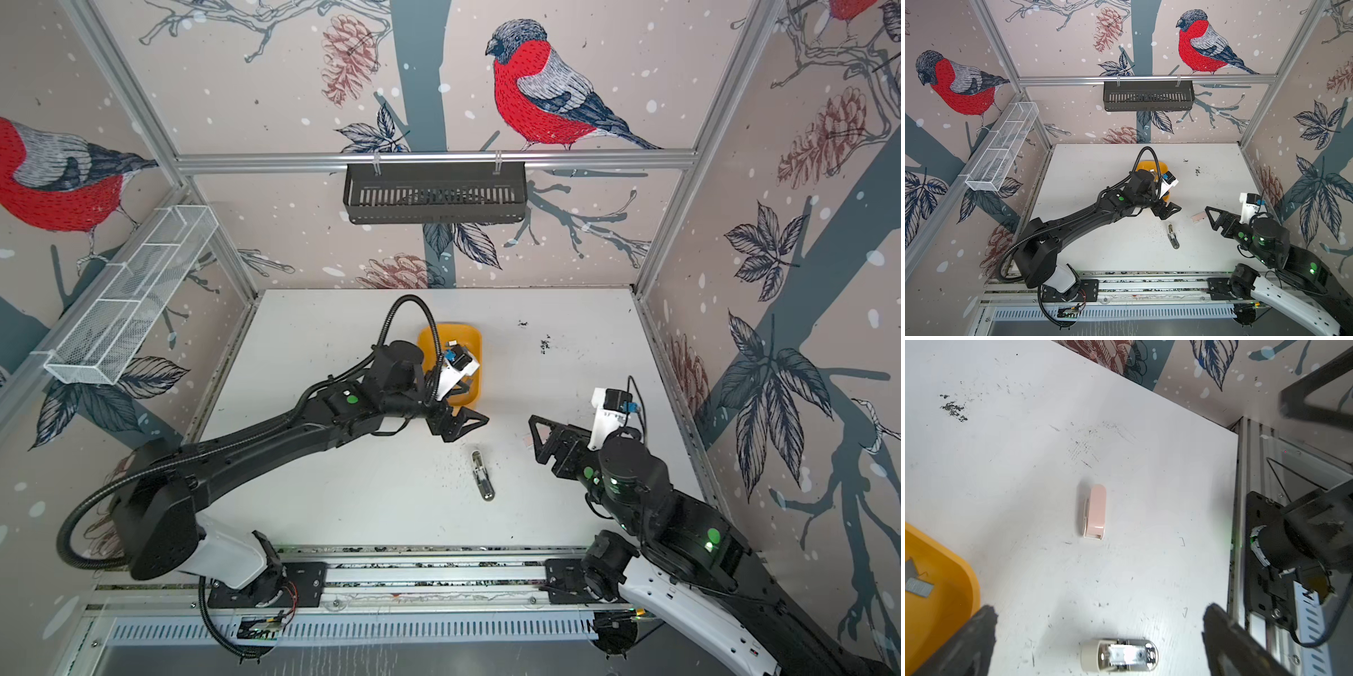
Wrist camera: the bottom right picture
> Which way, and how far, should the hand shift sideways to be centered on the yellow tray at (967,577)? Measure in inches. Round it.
Close to 5 inches to the left.
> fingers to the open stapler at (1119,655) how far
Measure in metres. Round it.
Around 0.18 metres, I'd say.
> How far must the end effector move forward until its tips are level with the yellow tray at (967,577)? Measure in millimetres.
About 96 millimetres, forward only.
